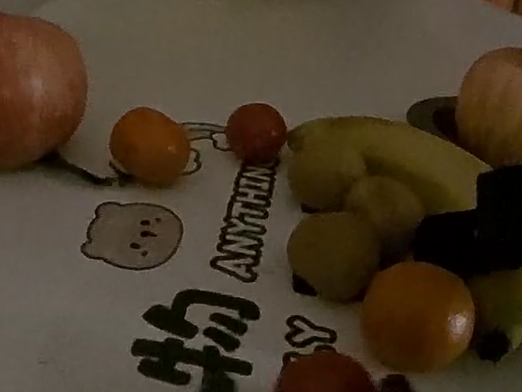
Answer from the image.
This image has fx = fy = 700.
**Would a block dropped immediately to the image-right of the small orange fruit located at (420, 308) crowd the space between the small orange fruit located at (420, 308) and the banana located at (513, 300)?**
yes

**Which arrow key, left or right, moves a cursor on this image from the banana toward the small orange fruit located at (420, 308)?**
left

